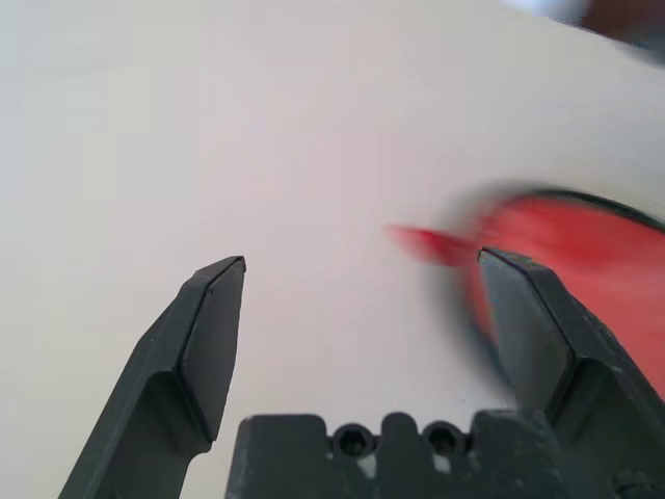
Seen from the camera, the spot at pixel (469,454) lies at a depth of 61 mm.
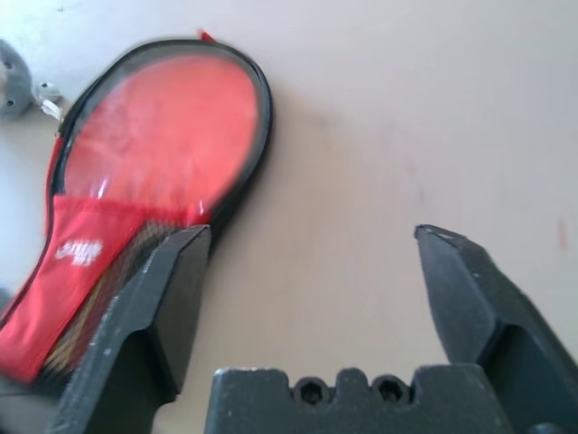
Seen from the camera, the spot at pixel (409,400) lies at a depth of 61 mm.
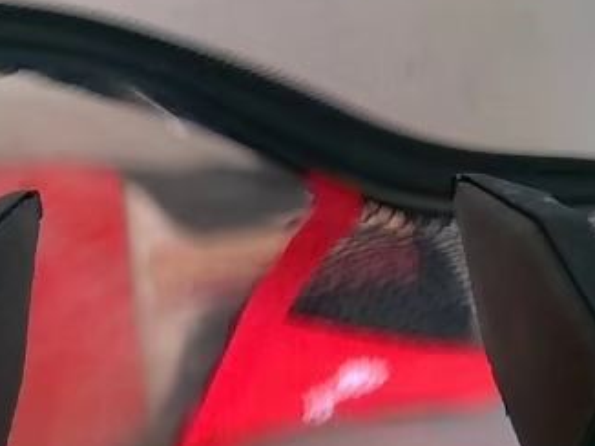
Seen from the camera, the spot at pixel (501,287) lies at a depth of 114 mm.
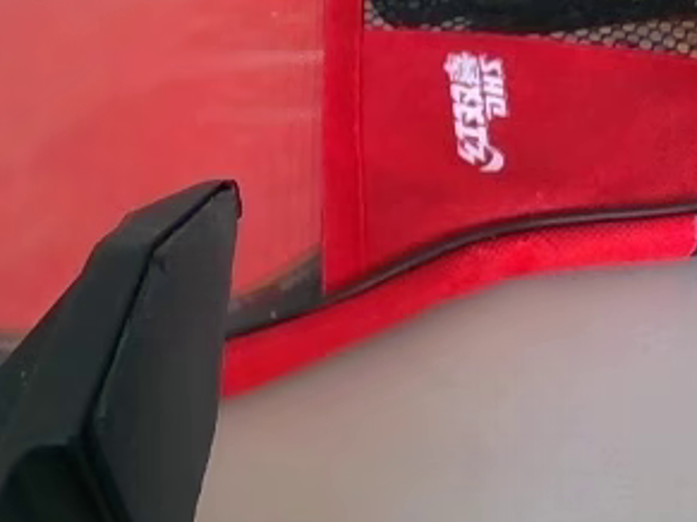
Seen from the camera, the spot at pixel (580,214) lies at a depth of 260 mm.
